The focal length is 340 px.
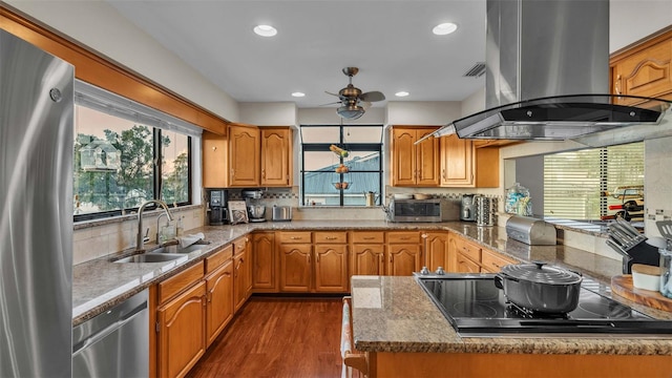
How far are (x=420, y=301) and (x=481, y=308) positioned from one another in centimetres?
24

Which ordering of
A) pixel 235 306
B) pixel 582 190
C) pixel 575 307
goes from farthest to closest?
pixel 235 306, pixel 582 190, pixel 575 307

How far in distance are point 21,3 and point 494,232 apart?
3.96m

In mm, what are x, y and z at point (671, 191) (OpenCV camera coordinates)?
(1904, 15, 1913)

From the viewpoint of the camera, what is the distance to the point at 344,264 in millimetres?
4125

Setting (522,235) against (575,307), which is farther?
(522,235)

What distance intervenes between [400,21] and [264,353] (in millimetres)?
2792

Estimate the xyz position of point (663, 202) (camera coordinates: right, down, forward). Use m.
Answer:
(1.90, 0.08, 1.96)

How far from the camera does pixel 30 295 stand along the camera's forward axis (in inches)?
31.1

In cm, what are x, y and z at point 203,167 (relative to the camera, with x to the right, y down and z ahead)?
(-165, -27, 420)

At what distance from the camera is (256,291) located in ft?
13.6

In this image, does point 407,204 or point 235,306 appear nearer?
point 235,306

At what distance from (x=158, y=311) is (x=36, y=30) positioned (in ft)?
5.12

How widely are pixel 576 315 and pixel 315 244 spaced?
10.1ft

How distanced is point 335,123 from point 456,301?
3.87m

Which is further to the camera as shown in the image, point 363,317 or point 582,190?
point 582,190

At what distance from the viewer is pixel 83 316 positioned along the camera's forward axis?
4.33 ft

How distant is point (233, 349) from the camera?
289 centimetres

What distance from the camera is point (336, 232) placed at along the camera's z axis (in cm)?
414

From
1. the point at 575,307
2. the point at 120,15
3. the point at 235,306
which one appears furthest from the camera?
the point at 235,306

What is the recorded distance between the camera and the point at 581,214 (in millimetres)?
2916

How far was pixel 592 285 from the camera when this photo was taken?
5.69 ft

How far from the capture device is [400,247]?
4.12 meters
